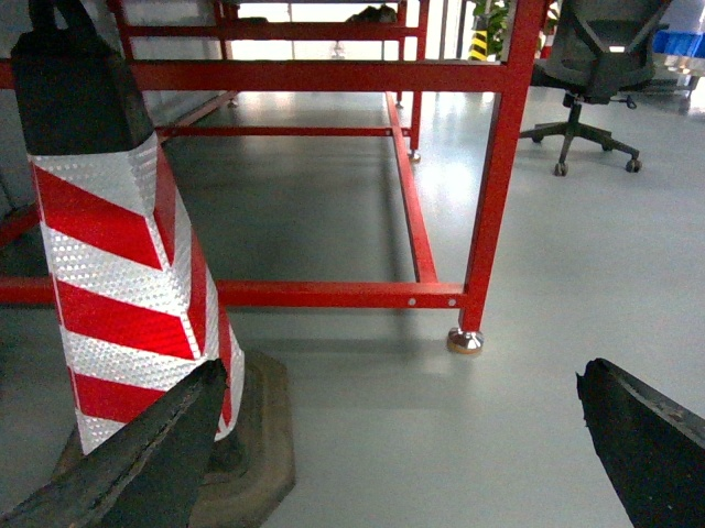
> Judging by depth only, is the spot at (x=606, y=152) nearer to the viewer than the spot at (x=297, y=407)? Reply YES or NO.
NO
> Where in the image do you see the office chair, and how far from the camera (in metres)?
(x=595, y=66), 1.7 m
